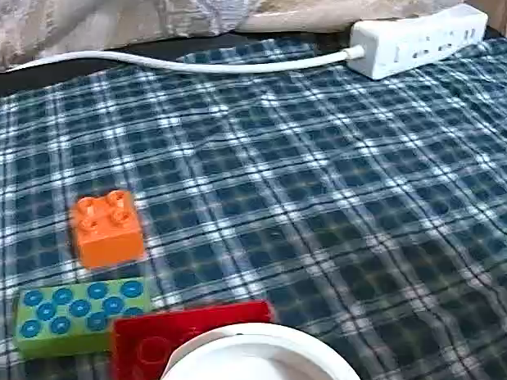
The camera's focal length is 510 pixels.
> Using pixel coordinates with the origin at the top-left corner, does the green dotted block at (59, 321) have a smaller x value than the red block at (146, 343)?
A) yes
B) no
A) yes
> Suppose the robot wants the red block at (146, 343) dead centre in its view. Should it rotate the camera left or right?
A) left
B) right
A) left
> If the camera pans left, will the orange block at (105, 224) drift toward the middle of the frame?
A) no
B) yes
B) yes
> In a selfie-style mirrored version of this photo, is the green dotted block at (59, 321) on the right side?
A) yes
B) no
A) yes
